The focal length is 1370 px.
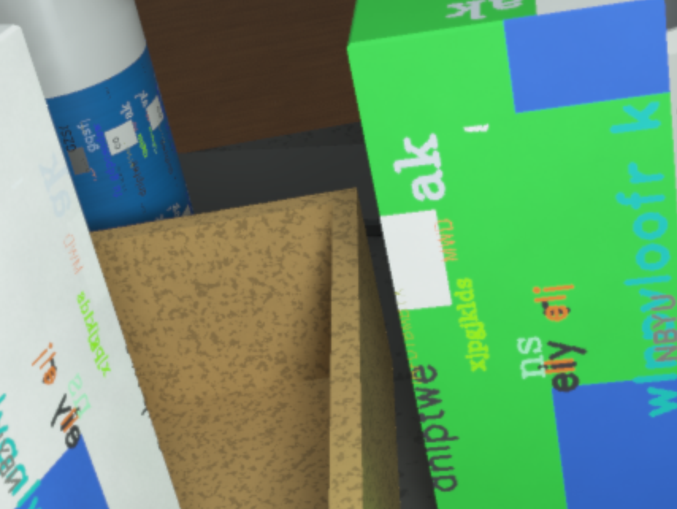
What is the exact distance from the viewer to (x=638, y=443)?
1.186ft

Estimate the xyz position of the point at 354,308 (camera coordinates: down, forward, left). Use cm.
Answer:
(1.6, 41.0, -0.5)

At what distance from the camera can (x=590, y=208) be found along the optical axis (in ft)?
1.07

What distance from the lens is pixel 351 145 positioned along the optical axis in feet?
2.15

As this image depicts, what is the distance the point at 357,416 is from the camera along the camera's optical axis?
364 millimetres

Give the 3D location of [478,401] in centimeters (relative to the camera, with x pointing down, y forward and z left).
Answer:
(3.9, 35.9, -3.7)

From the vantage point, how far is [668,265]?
0.33 metres

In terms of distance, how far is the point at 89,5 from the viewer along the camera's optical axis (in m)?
0.50

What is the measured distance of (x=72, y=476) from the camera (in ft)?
0.94

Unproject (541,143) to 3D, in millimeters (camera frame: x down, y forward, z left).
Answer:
(-25, 318, -47)

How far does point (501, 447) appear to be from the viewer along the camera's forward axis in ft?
1.20

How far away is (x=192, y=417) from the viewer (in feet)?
1.64

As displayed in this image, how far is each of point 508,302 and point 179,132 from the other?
219.6cm

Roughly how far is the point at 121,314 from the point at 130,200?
6.1 centimetres
